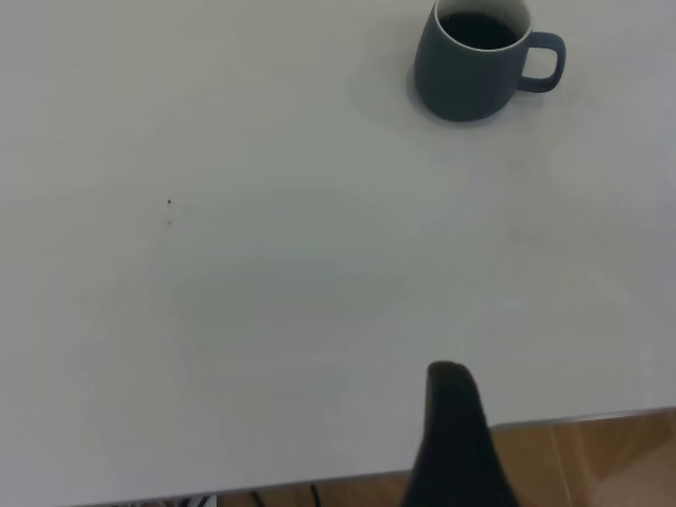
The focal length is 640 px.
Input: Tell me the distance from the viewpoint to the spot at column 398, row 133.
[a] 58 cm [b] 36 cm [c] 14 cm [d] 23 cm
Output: [a]
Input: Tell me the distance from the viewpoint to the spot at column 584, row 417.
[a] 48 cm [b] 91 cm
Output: [a]
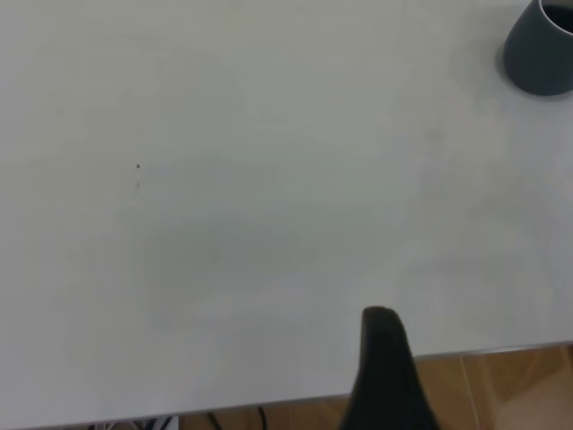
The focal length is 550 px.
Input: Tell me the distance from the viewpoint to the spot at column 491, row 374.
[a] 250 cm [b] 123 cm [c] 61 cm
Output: [b]
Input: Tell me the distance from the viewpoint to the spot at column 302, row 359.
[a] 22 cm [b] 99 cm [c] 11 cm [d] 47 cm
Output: [d]
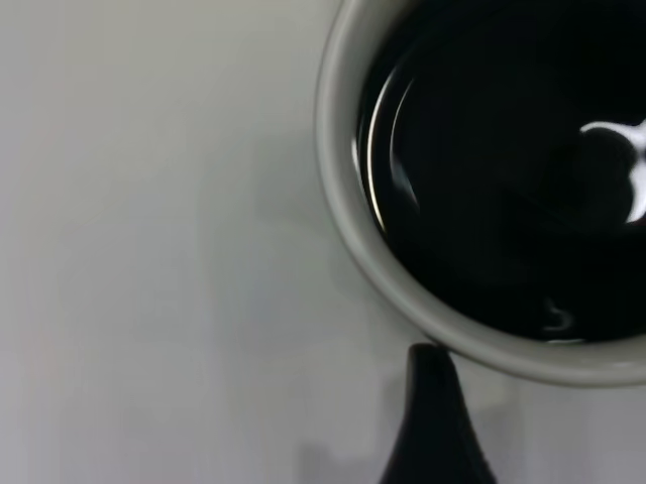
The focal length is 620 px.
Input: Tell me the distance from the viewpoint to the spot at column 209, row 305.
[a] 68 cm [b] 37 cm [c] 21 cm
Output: [c]
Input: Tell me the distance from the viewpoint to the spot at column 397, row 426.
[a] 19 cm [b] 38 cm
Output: [a]
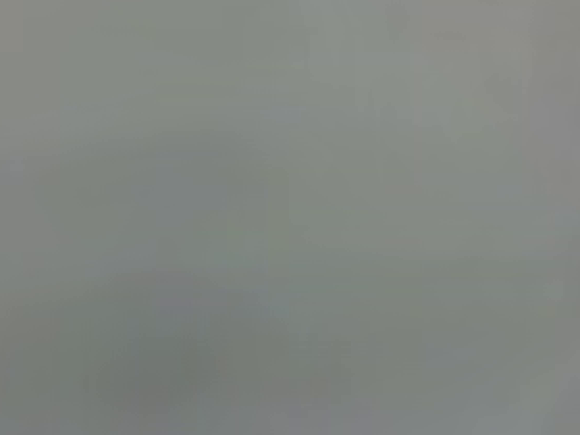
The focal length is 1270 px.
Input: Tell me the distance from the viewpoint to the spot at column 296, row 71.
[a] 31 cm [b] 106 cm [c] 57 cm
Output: [c]
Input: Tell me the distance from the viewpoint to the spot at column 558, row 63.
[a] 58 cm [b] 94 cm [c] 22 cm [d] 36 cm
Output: [a]
